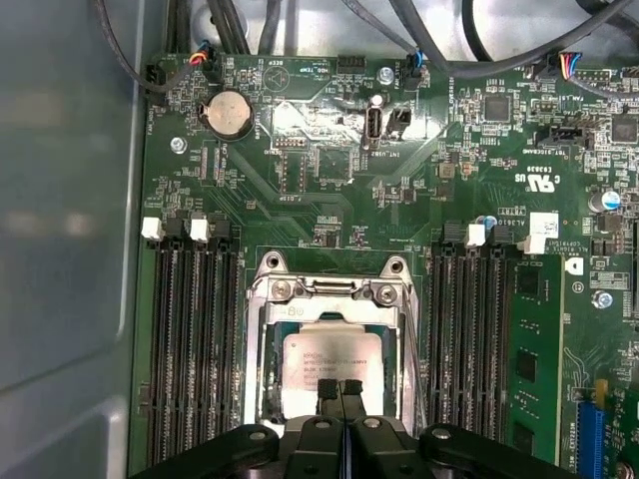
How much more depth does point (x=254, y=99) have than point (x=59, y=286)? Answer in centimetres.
5.0

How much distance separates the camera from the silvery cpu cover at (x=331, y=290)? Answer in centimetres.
17.3

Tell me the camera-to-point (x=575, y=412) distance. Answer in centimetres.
17.5

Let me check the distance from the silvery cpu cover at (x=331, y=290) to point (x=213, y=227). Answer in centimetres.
6.1

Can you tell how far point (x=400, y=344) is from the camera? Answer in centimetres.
17.4

